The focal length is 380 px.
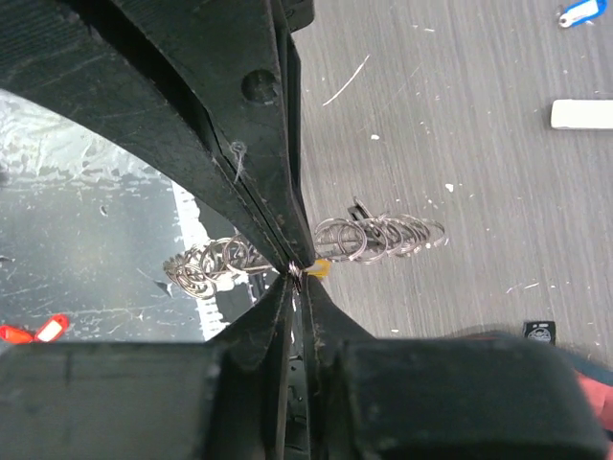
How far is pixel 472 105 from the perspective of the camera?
1.435ft

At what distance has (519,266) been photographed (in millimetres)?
444

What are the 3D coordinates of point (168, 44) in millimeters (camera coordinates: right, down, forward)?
(-22, -31, 61)

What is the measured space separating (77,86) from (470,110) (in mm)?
459

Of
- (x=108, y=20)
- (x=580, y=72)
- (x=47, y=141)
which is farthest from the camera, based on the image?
(x=47, y=141)

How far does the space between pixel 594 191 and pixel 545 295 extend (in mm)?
134

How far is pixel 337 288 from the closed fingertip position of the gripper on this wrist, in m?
0.316

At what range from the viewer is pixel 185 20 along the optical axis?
58mm

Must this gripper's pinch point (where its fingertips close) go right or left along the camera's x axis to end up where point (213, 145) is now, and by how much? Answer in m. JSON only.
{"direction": "left", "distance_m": 0.019}

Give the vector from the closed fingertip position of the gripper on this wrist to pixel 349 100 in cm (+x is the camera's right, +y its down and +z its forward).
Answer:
(5.9, -17.7, 29.6)

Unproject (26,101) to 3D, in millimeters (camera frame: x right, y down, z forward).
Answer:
(-343, -166, 464)

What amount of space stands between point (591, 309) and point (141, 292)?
54.6 cm

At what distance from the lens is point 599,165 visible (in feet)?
1.419

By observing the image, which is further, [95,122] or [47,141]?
[47,141]

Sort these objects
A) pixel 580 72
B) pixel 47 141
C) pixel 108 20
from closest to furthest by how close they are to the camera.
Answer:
pixel 108 20
pixel 580 72
pixel 47 141

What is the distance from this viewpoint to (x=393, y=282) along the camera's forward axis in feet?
1.490

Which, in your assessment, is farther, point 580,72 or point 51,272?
point 51,272

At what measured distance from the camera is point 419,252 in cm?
45.1

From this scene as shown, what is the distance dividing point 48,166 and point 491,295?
0.568 meters

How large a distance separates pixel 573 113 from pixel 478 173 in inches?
4.47

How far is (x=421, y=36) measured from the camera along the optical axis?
0.436 metres

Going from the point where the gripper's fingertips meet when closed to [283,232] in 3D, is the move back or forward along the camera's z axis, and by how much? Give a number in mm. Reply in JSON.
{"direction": "back", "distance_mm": 27}

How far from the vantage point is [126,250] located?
0.467 meters

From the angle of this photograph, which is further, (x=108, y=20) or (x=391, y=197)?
(x=391, y=197)

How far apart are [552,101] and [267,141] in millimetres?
472

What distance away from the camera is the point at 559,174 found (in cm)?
43.6

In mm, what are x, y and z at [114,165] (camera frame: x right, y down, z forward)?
(-231, -85, 462)
